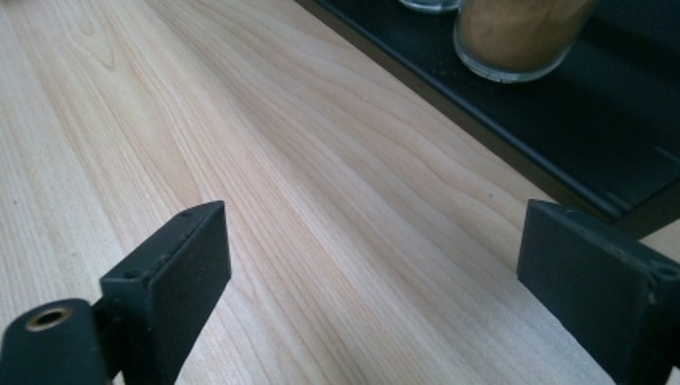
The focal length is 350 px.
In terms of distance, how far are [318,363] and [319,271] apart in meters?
0.037

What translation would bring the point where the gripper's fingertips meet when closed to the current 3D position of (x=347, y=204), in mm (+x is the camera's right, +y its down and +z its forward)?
(-5, -1, 61)

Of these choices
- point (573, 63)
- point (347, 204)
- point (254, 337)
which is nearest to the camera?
point (254, 337)

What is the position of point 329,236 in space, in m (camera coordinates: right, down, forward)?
(-0.005, 0.021, 0.165)

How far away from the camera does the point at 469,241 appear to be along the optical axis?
16.0 centimetres

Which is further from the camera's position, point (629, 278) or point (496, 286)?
point (496, 286)

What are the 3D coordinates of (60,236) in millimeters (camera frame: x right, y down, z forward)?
(-138, 22, 171)

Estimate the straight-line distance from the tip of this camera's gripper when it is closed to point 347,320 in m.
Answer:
0.058

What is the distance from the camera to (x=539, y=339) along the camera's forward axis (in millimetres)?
138

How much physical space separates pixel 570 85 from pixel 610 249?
0.158 metres

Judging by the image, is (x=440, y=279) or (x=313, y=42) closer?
(x=440, y=279)

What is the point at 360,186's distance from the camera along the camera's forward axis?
0.178 meters

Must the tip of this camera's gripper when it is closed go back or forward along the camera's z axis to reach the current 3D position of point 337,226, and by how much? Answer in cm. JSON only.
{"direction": "forward", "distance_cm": 5.5}

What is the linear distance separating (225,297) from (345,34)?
0.591 ft

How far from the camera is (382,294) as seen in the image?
0.493ft

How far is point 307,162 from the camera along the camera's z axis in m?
0.187

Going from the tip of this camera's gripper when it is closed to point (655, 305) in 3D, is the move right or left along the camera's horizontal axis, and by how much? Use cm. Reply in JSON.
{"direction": "right", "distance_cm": 4.5}

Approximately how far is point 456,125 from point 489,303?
0.321 ft

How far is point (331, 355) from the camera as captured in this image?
0.139 metres

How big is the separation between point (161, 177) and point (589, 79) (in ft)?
0.788

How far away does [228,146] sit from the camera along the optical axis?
195mm

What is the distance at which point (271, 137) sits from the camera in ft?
0.648

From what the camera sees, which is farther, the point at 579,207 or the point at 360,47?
the point at 360,47

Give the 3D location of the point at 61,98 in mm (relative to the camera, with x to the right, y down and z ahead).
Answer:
(-178, -60, 222)

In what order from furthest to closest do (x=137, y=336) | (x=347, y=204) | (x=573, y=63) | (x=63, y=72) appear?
(x=63, y=72) > (x=573, y=63) > (x=347, y=204) > (x=137, y=336)

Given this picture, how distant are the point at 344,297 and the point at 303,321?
20 mm

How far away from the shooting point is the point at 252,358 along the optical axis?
14.0 cm
